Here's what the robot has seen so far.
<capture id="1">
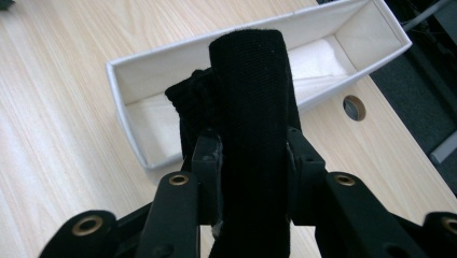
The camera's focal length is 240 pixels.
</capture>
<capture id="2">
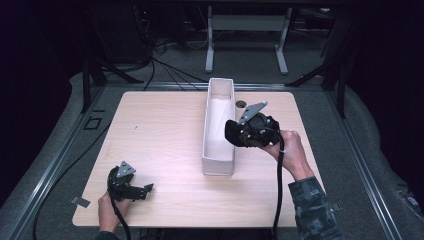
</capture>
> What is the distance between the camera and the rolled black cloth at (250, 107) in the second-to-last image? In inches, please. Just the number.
3.3
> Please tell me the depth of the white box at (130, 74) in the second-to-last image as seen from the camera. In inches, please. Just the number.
8.6
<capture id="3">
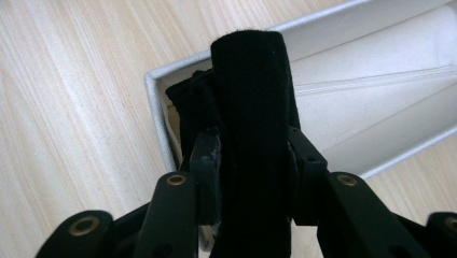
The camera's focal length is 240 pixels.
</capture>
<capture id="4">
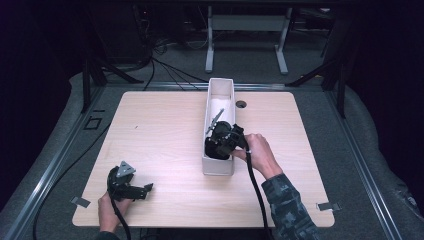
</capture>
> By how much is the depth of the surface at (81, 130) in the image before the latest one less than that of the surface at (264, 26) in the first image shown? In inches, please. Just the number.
2.5
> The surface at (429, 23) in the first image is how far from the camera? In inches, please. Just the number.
67.3
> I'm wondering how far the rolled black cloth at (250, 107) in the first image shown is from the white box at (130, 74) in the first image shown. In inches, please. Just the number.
6.8
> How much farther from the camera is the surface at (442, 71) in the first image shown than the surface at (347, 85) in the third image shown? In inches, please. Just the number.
58.6
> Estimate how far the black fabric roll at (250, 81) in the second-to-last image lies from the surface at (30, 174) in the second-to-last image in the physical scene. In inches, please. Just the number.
8.4
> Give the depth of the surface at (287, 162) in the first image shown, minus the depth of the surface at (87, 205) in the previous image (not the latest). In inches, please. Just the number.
-4.6
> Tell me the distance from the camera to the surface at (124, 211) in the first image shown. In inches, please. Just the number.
10.0
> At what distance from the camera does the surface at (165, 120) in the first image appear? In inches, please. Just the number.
11.5
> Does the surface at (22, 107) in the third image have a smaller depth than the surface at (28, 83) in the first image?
Yes
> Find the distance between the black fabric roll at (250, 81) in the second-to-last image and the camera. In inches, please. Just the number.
3.4
